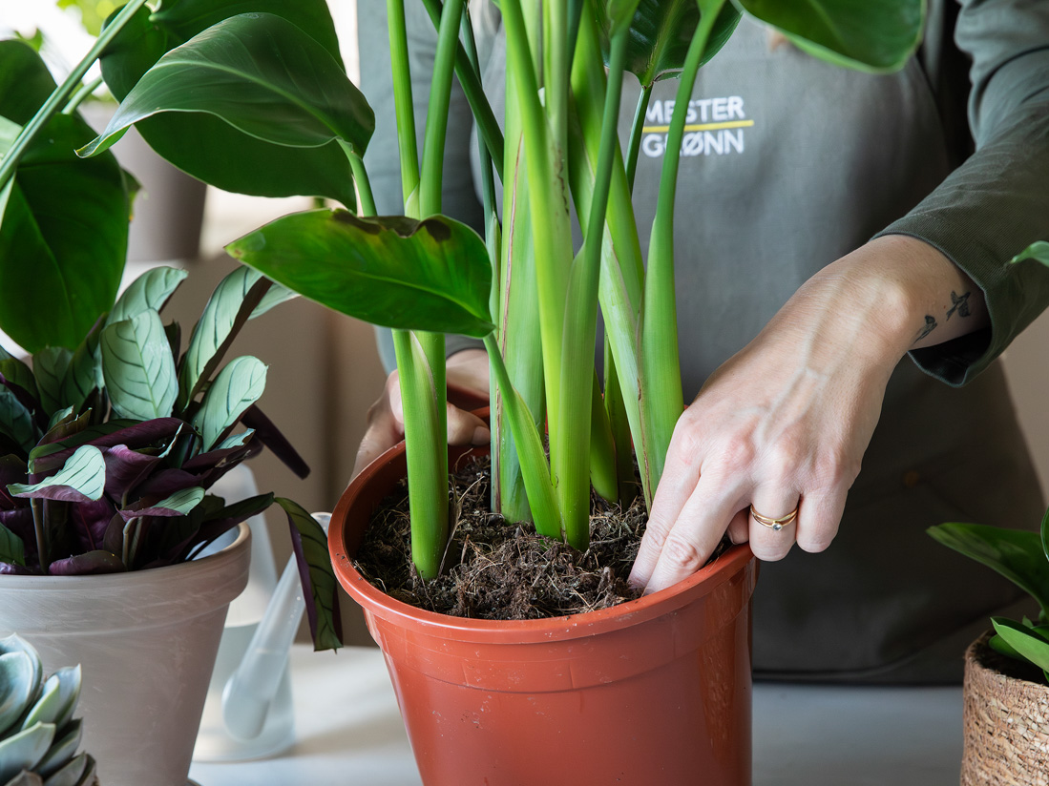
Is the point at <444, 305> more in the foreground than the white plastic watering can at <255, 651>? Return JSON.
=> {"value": true}
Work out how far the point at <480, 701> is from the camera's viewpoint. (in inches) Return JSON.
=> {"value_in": 23.9}
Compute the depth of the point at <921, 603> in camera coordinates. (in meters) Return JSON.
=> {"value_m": 1.008}
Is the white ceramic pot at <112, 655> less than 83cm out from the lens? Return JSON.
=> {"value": true}
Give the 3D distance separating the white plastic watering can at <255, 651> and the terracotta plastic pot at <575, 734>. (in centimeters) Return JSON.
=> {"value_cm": 28.2}
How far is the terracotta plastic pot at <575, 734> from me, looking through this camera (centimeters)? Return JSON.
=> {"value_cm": 60.6}
